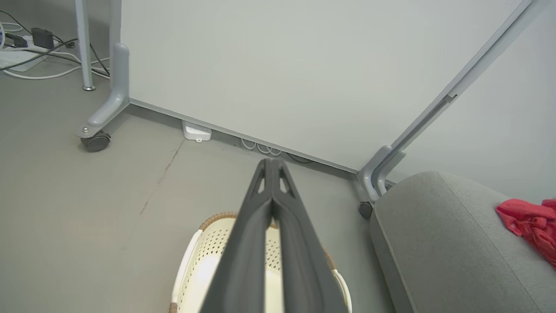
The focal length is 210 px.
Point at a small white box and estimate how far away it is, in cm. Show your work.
Pixel: (197, 133)
Edges: (183, 129), (210, 137)
Size in the image = sqrt((210 - 183)^2 + (137 - 129)^2) = 28 px
Actual size: about 9.6 cm
Distance = focal length * actual size / size in the image = 210 * 9.6 / 28 = 72.0 cm
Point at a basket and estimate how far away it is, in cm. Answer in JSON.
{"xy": [197, 281], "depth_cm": 44.4}
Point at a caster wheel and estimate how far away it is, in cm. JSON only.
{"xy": [95, 144], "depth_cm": 56.0}
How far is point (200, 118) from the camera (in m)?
0.731
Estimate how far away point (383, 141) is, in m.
0.817
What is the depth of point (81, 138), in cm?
54.4
